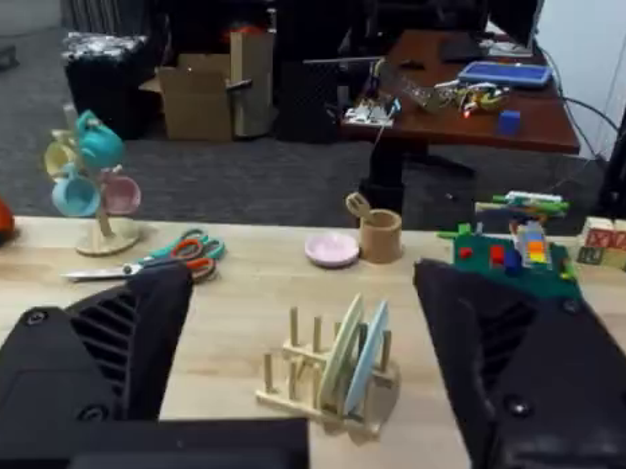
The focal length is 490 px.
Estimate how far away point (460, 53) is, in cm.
215.7
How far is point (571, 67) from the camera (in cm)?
300.9
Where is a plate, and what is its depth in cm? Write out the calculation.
Pixel: (382, 315)
Edge pixels: (349, 412), (385, 302)
Size in the image = sqrt((385 - 349)^2 + (412 - 302)^2) = 116 px
Actual size ≈ 10.2 cm
Depth = focal length * actual size / size in the image = 490 * 10.2 / 116 = 43.1 cm
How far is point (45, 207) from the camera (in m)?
2.65
